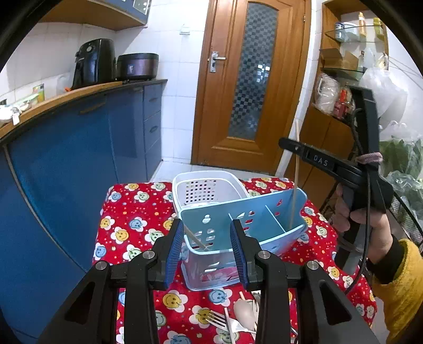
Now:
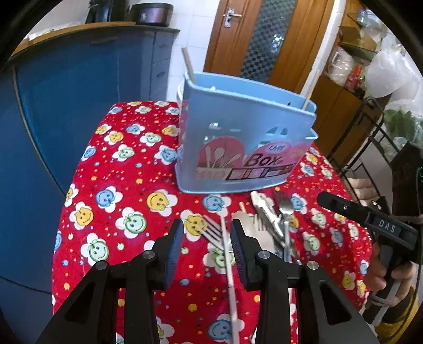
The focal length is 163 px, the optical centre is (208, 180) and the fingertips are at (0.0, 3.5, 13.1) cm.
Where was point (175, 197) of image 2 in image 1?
[186, 295]
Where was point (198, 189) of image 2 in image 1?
[204, 286]
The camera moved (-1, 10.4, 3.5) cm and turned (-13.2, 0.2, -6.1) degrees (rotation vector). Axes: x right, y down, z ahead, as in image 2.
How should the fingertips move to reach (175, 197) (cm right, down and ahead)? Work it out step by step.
Match in image 1: (186, 295)
Lens distortion: too large to triangulate
Estimated depth ≈ 21.2 cm
Right of the camera = (x − centre x) × depth / focal length = (175 − 208) × 21.2 / 163 = -4.3 cm
Down from the camera = (y − centre y) × depth / focal length = (197 − 180) × 21.2 / 163 = 2.2 cm
Offset = (right, down, depth) − fingertips = (-4.3, 2.2, 21.2) − (0.0, 3.5, 13.1) = (-4.3, -1.3, 8.1) cm
If I closed now, would that point be between the fingertips? no
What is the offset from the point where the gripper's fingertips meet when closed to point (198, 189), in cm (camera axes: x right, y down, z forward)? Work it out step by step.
Match in image 1: (204, 286)
Lens distortion: too large to triangulate
Estimated depth ≈ 22.0 cm
Right of the camera ≈ -1.2 cm
Down from the camera ≈ 1.2 cm
Offset = (right, down, depth) − fingertips = (-1.2, 1.2, 22.0) − (0.0, 3.5, 13.1) = (-1.2, -2.3, 8.9) cm
If I closed now, would that point be between the fingertips? no
